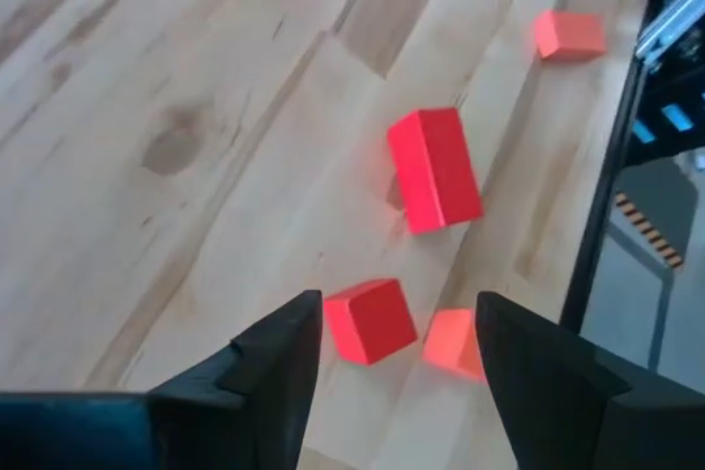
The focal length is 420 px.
**Question:** Suppose two copies of the orange block near (569, 37) slid sideways at the same speed in opposite directions. Which way, left or right, is the one that exits the photo first going?
**Answer:** Right

**Question:** In the camera's image, would moving the orange block near (569, 37) straight to the right head it toward the red block near (439, 188)?
**Answer:** No

**Question:** A scanner reads this picture one horizontal line at a time, beginning with the top line. Which of the red block near (439, 188) or the orange block near (569, 37) does it reach first?
**Answer:** The orange block

